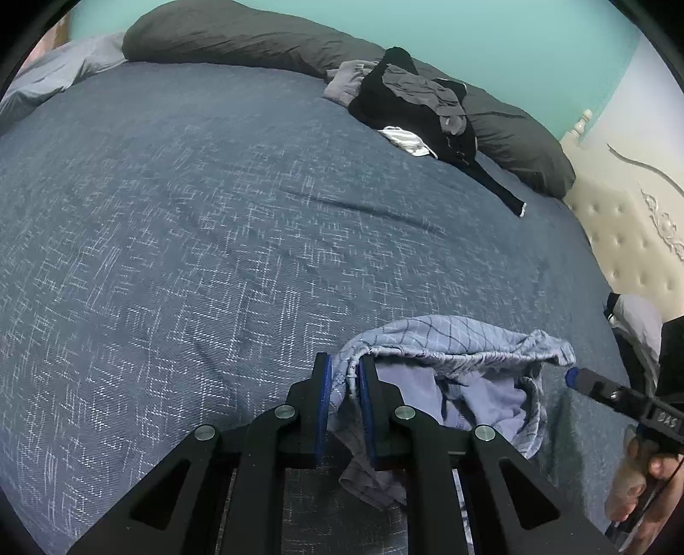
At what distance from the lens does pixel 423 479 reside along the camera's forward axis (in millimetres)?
49

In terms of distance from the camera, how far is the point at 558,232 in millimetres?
651

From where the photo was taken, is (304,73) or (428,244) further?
(304,73)

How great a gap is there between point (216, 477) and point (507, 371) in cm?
19.2

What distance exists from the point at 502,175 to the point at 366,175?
26.36 inches

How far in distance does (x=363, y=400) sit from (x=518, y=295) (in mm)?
322

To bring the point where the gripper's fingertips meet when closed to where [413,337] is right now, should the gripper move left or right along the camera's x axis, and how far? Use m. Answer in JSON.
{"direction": "right", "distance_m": 0.039}

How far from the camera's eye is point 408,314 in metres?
0.21

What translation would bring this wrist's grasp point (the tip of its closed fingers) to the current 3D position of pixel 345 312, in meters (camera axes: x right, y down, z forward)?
(0.001, -0.020, 0.055)

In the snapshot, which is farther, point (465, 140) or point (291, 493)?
point (465, 140)

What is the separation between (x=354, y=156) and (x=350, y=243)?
0.615ft

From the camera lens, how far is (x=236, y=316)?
15.2cm

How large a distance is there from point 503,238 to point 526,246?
3.56 inches

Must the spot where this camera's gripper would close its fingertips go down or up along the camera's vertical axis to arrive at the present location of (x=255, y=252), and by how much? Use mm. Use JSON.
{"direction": "up", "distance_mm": 63}

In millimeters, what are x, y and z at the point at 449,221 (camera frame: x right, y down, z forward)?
(145, -96, 335)

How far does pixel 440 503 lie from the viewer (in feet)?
0.13

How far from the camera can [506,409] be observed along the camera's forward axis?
15.4cm

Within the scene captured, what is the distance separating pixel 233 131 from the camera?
273 mm

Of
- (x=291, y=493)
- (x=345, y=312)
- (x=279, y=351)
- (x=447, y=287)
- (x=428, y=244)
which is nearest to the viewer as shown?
(x=291, y=493)

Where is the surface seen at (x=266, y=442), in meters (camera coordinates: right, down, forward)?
(-0.021, 0.042, 0.062)

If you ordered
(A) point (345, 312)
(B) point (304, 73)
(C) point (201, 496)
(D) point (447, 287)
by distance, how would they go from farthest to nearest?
(B) point (304, 73)
(D) point (447, 287)
(A) point (345, 312)
(C) point (201, 496)

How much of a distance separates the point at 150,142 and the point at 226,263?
0.713 feet

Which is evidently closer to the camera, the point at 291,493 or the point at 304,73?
the point at 291,493

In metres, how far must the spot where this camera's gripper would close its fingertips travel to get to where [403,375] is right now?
0.03

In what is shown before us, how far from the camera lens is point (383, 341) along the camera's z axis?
0.448ft

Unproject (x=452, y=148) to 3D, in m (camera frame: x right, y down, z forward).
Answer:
(0.264, -0.349, 0.538)

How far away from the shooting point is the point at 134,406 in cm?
9.9
